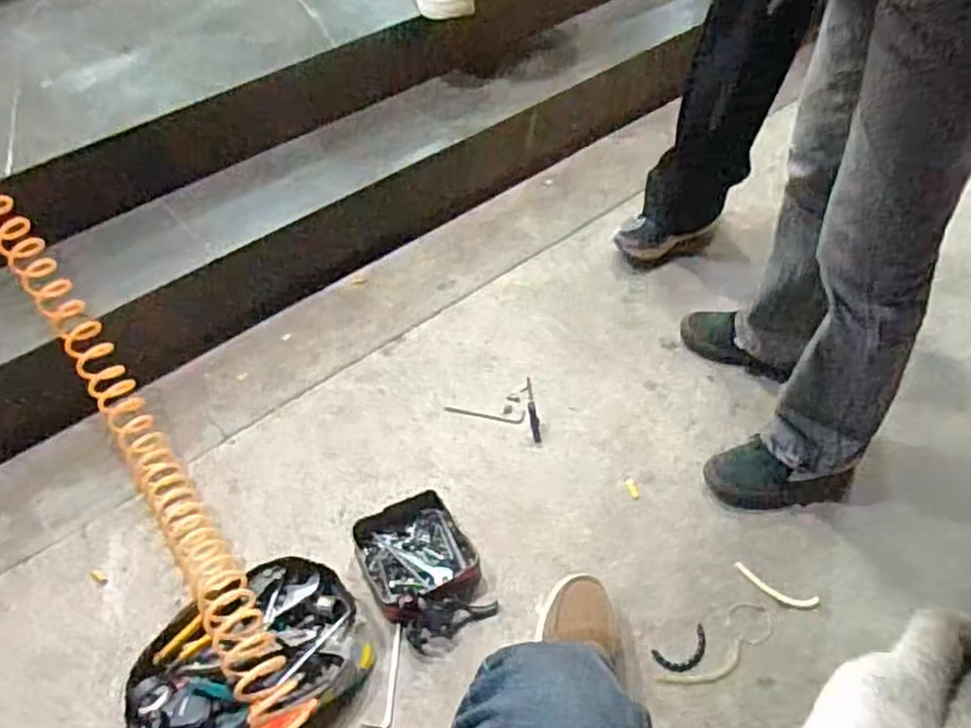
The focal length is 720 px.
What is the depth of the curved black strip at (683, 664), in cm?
98.1
